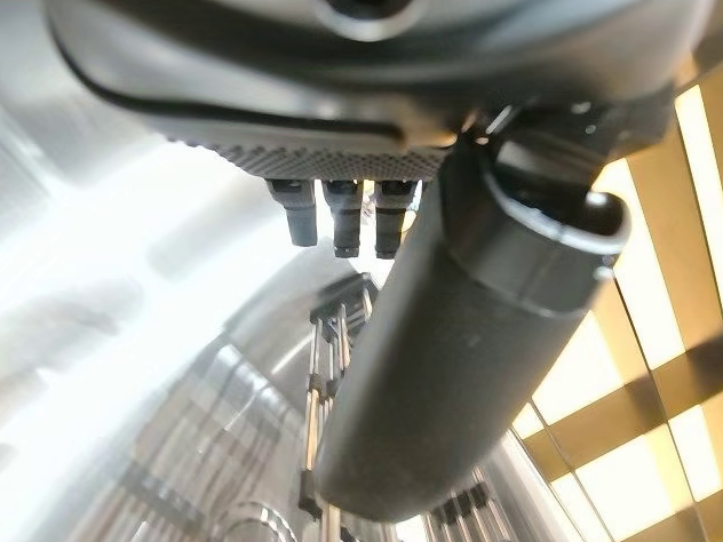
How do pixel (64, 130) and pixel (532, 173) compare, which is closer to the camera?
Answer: pixel (532, 173)
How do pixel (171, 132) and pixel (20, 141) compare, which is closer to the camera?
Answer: pixel (171, 132)
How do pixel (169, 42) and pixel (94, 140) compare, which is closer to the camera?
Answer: pixel (169, 42)
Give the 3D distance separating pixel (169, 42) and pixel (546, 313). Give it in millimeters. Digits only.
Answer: 64
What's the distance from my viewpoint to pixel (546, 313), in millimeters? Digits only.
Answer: 53
